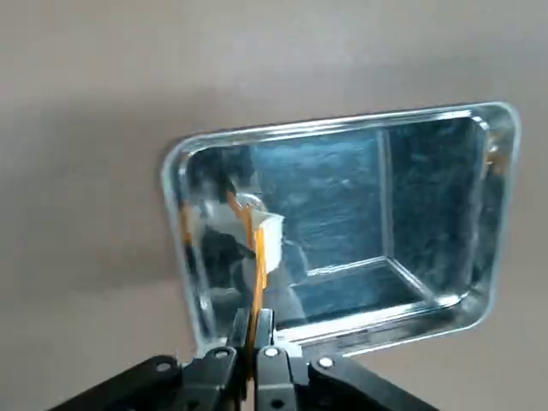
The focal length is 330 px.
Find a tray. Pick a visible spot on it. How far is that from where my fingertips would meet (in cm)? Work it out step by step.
Where the fingertips would meet: pixel (257, 323), depth: about 15.6 cm
Tray: pixel (390, 200), depth: about 27.4 cm
Forward = object depth - fingertip depth = 27.4 - 15.6 = 11.8 cm
Right of the fingertips: about 10.4 cm
Down from the fingertips: about -6.0 cm
Distance = sqrt(forward^2 + right^2 + down^2) = sqrt(11.8^2 + 10.4^2 + (-6.0)^2) = 16.8 cm
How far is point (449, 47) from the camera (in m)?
0.245
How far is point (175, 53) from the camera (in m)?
0.212
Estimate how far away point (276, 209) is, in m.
0.257
